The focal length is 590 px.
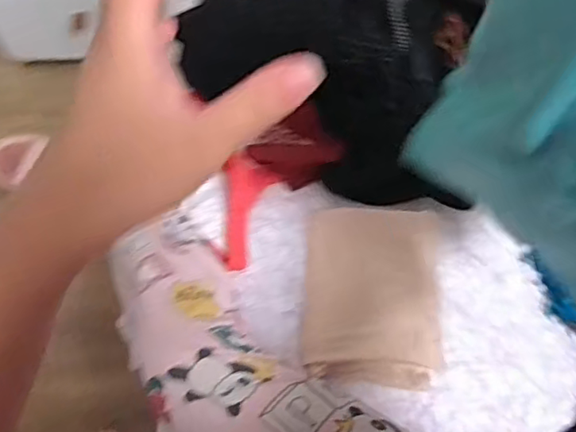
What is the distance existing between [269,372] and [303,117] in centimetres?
35.7

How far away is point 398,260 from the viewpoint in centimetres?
70.2

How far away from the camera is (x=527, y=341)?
0.73 m

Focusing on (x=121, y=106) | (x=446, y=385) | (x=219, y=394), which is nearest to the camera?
(x=121, y=106)

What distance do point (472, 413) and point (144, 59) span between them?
605mm

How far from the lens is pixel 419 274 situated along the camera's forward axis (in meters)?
0.70

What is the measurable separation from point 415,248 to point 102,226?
0.52 m

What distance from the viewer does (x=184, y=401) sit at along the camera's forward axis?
0.57 meters

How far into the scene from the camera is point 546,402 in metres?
0.69

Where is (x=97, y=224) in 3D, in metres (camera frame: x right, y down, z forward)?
(-0.072, 0.003, 0.229)

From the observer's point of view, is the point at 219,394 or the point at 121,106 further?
the point at 219,394

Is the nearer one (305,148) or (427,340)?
(427,340)

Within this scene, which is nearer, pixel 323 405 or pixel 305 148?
pixel 323 405

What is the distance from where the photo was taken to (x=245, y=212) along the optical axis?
2.559 ft

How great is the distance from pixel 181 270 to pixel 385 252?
23.9 centimetres

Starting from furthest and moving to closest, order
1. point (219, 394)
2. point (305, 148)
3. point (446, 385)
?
point (305, 148), point (446, 385), point (219, 394)

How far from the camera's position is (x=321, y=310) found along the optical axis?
2.350ft

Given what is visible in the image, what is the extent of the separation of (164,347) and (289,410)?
0.14 m

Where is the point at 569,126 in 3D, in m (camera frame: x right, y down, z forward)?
(0.147, -0.047, 0.303)

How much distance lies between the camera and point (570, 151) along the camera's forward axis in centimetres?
32.1

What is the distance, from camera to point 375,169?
0.79 m

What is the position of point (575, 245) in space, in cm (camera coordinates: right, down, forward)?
(20.3, 2.1, 41.1)

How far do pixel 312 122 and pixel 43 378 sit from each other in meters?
0.64
